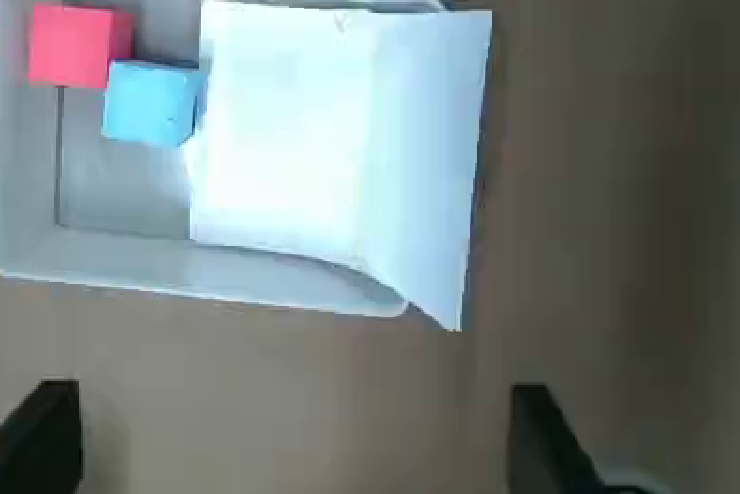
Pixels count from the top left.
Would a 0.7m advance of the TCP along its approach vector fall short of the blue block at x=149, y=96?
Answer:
No.
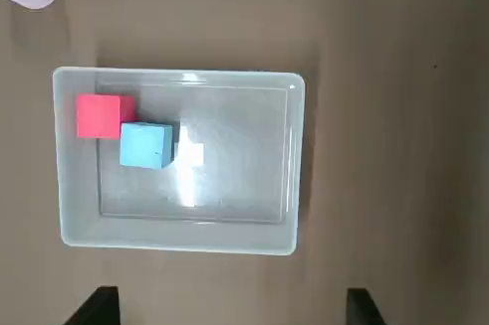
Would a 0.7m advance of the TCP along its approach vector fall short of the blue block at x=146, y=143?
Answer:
No.
